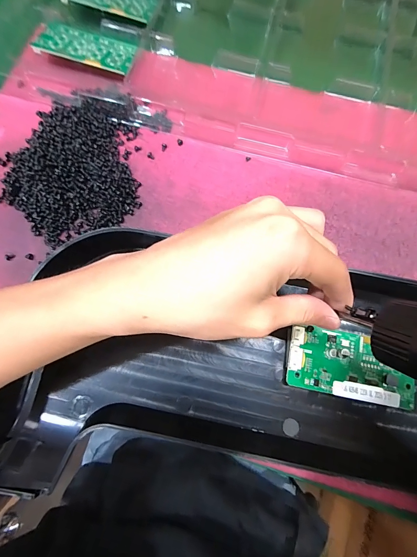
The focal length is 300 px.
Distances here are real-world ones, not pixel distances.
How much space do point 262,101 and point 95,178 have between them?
173 millimetres

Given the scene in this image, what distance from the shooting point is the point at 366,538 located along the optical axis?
592 millimetres

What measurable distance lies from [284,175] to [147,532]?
36.9 cm

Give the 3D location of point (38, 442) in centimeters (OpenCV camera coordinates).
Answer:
(-12.4, 11.9, 21.7)

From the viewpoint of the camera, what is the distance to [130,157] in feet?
0.908

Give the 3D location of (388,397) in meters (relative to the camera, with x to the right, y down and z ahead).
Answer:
(0.134, 0.089, 0.222)

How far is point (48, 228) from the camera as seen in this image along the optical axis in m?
0.255

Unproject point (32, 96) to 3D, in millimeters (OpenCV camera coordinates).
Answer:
(-167, -172, 284)

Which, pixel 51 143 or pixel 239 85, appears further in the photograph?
pixel 239 85

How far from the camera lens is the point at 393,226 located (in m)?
0.266

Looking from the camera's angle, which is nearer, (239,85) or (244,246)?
(244,246)

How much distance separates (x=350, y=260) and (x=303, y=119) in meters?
0.141

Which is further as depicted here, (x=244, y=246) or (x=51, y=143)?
(x=51, y=143)

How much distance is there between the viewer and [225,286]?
0.464 ft

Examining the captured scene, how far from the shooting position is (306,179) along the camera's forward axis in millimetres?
273

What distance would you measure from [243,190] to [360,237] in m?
0.112

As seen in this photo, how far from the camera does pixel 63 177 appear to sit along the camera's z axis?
263mm

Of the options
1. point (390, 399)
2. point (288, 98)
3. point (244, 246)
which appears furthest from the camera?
point (288, 98)

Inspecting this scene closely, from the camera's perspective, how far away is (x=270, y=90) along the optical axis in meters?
0.292

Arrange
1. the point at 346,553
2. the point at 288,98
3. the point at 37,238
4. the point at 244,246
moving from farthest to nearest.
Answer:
the point at 346,553
the point at 288,98
the point at 37,238
the point at 244,246

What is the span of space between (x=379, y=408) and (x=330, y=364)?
0.159ft

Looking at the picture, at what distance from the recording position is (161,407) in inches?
8.94

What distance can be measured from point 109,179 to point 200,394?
198 millimetres
